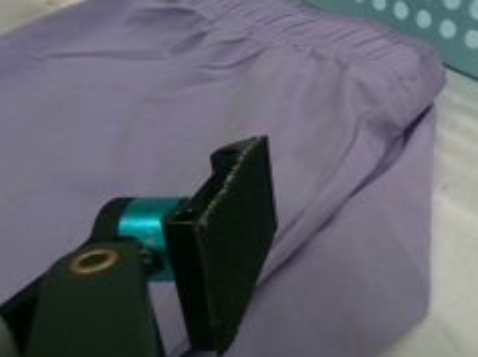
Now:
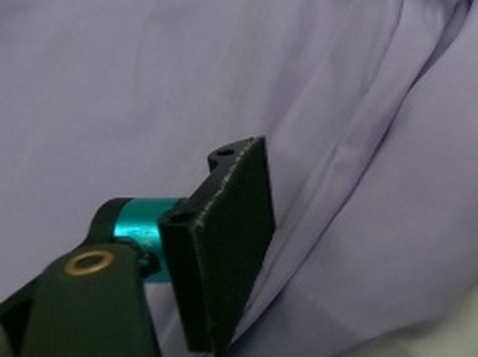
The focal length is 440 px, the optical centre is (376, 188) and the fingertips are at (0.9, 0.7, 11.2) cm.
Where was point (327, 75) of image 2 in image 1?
[291, 167]
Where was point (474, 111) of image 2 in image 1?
[398, 220]
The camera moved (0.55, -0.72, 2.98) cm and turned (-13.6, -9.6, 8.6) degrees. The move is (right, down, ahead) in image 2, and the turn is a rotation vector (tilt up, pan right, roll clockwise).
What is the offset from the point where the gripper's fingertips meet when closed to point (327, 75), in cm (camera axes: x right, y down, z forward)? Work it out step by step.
In image 1: (291, 167)
Lens distortion: small
With the camera's turn undone = (291, 167) rotated by (13.6, 9.6, -8.6) degrees = (354, 69)
Disparity in x = 354 - 327 = 27 px
Pixels from centre = 354 - 376 = -22 px
Depth = (focal length * move right - pixels from centre * move ahead) / disparity = (440 * 0.55 - (-22) * 2.98) / 27 = (242 - (-65.56)) / 27 = 307.56 / 27 = 11.4 cm
Right of the camera = (x - centre x) * depth / focal length = (327 - 376) * 11.4 / 440 = -1.3 cm
Down from the camera = (y - centre y) * depth / focal length = (75 - 188) * 11.4 / 440 = -2.9 cm
From the fingertips = (right, down, depth) - fingertips = (-1.3, -2.9, 11.4) - (0.9, 0.7, 11.2) = (-2.2, -3.6, 0.2) cm
Between the fingers? no
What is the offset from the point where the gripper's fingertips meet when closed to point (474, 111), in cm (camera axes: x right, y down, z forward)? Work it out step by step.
In image 1: (398, 220)
Lens distortion: small
With the camera's turn undone = (398, 220) rotated by (13.6, 9.6, -8.6) degrees = (471, 105)
Disparity in y = 105 - 111 = -6 px, too small to triangulate
Estimated depth ≈ 11.0 cm
Right of the camera = (x - centre x) * depth / focal length = (474 - 376) * 11.0 / 440 = 2.5 cm
Down from the camera = (y - centre y) * depth / focal length = (111 - 188) * 11.0 / 440 = -1.9 cm
From the fingertips = (right, down, depth) - fingertips = (2.5, -1.9, 11.0) - (0.9, 0.7, 11.2) = (1.6, -2.6, -0.2) cm
Between the fingers? no
